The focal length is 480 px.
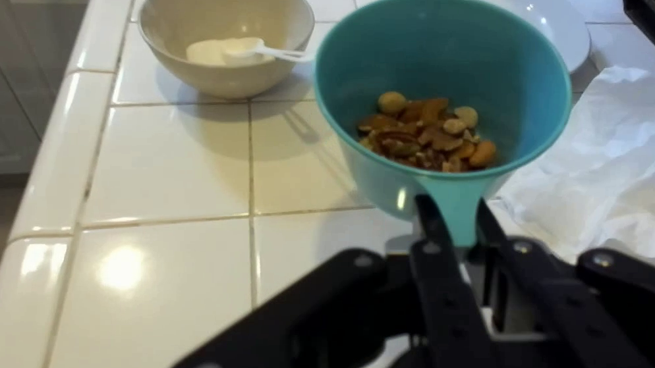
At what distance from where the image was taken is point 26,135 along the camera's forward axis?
1.26 meters

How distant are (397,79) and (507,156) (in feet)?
0.20

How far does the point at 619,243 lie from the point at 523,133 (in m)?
0.14

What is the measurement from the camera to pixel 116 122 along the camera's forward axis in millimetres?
367

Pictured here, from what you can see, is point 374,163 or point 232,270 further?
point 232,270

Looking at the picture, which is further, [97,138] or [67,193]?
[97,138]

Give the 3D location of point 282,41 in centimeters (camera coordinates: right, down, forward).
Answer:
(-3.7, -11.9, 40.3)

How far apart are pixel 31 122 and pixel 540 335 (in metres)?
1.38

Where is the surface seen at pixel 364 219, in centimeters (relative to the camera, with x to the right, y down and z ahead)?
(2.5, 2.4, 32.6)

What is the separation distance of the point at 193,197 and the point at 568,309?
27.3cm

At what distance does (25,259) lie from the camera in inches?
11.51

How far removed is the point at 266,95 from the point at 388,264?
295 millimetres

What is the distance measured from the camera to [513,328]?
11.9cm

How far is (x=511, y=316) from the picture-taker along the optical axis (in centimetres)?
12.0

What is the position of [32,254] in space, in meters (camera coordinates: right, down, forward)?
(-0.169, 0.041, 0.294)

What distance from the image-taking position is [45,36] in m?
1.05

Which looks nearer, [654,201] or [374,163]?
[374,163]

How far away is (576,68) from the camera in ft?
1.38

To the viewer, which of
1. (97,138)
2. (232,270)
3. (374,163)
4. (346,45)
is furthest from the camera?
(97,138)

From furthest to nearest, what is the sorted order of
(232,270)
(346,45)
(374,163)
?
(232,270) → (346,45) → (374,163)

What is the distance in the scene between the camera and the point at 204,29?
1.324ft

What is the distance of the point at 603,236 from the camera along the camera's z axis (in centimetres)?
29.1

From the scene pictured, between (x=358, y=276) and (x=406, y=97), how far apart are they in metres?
0.13
